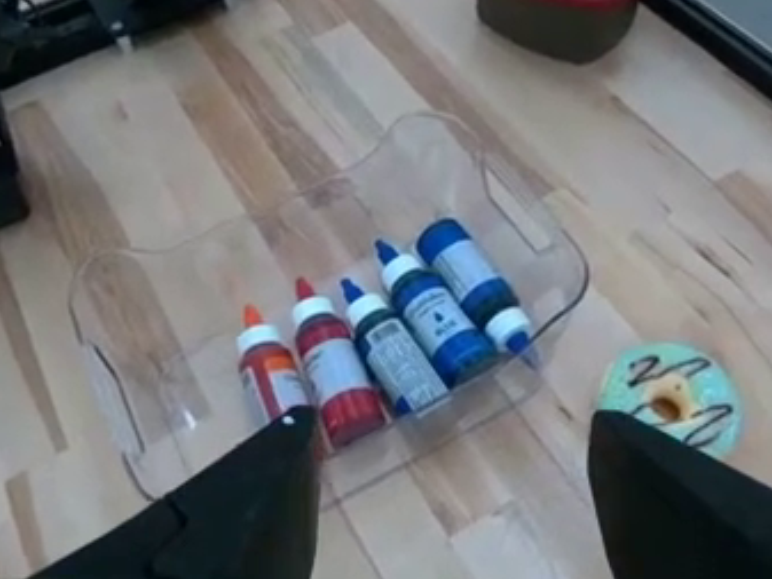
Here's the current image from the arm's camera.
Operator: How far do the arm's fingertips sit from the doughnut at (665, 385)? [mm]
Robot: 363
Operator: How far do the arm's fingertips sit from the blue-capped bottle at (450, 252)? [mm]
Robot: 389
